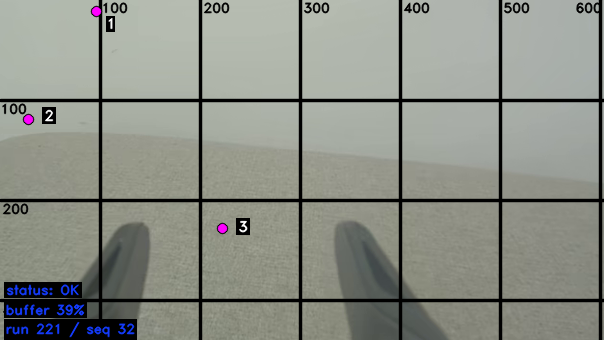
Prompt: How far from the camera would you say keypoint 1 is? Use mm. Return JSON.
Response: {"estimate_mm": 610}

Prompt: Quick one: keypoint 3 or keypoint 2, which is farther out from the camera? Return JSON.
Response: {"estimate": "keypoint 2"}

